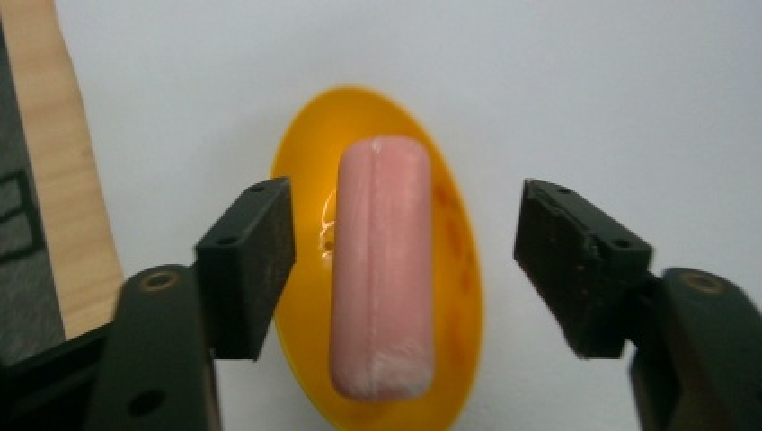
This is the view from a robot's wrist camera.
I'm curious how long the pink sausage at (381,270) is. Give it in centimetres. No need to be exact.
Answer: 7
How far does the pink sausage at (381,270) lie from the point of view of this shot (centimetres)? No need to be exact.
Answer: 11
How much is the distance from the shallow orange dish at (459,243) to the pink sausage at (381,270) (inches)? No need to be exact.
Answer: 2
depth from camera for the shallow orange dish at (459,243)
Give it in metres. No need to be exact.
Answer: 0.14
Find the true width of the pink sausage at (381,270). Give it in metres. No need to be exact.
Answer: 0.03
